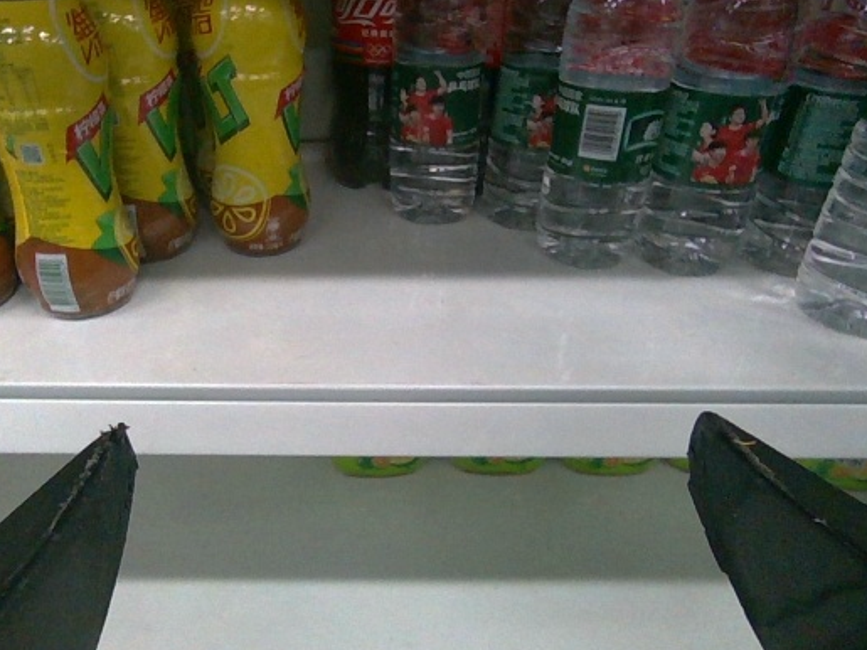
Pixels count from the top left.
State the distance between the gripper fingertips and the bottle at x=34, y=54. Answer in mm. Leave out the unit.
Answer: 290
